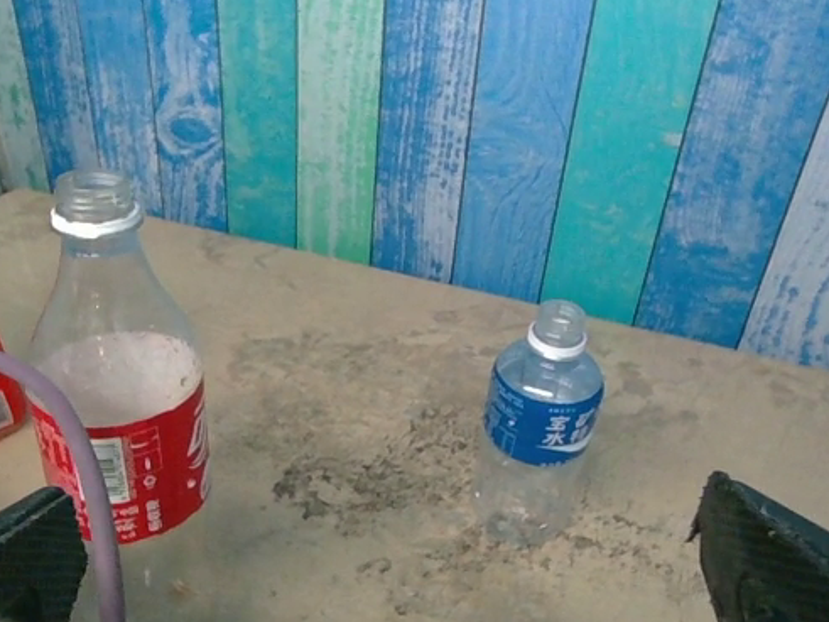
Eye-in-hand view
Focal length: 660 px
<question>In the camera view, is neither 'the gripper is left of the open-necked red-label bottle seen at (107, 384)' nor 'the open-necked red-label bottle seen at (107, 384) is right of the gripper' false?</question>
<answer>No</answer>
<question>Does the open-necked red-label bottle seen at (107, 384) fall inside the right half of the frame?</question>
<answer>No</answer>
